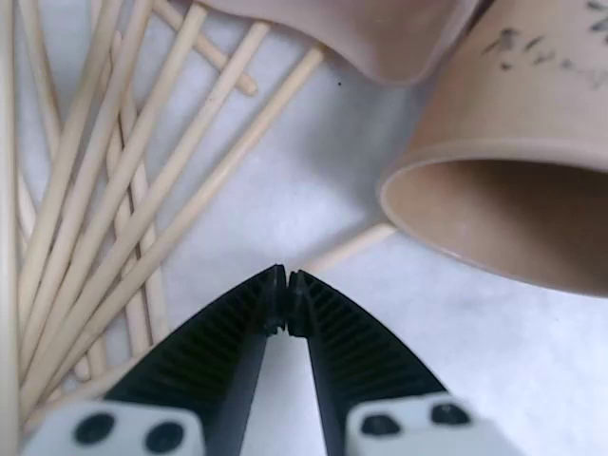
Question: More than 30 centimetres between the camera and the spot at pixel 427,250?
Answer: no

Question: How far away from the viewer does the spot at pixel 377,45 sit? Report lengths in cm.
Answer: 13.6 centimetres

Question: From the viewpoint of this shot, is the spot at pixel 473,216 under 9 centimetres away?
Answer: no

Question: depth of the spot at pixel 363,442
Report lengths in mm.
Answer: 71 millimetres

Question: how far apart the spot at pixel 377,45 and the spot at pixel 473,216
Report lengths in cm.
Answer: 6.2 centimetres

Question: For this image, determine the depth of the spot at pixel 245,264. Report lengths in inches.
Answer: 5.4 inches

